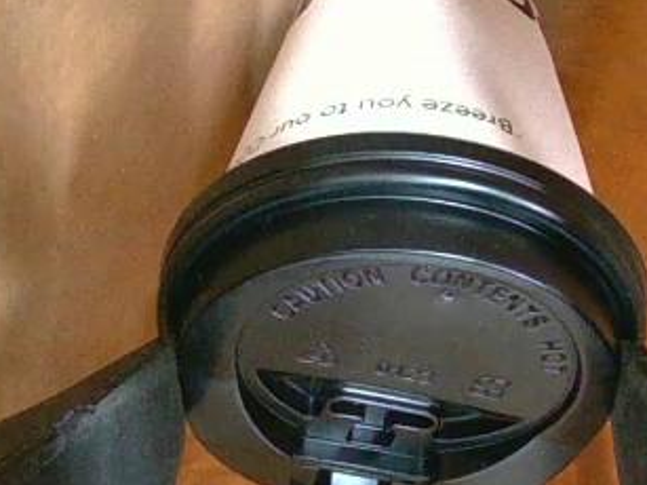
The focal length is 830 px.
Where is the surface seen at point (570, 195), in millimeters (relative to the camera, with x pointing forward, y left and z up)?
(126, -38, 7)

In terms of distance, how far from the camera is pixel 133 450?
12.3 centimetres

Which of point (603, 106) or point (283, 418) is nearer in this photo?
point (283, 418)

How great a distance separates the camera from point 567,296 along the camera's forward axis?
12.1 cm

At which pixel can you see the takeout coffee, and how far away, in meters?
(422, 64), 0.149 meters

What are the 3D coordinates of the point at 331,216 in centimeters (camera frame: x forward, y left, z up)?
(12.4, -0.2, 0.4)

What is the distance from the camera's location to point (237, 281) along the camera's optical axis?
12.7 cm

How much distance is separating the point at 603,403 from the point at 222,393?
65 millimetres

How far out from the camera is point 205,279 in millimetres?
134

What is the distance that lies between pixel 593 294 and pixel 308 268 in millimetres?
44

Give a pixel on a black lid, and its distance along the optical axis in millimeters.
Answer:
(401,348), 134 millimeters

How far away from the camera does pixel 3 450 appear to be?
96 mm

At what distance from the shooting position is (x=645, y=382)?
0.378ft

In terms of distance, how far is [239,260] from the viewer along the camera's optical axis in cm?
12.8

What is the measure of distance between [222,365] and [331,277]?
2.9cm

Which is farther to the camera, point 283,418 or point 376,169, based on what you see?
point 283,418

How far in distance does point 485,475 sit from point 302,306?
0.052 meters

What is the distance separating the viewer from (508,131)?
0.455ft
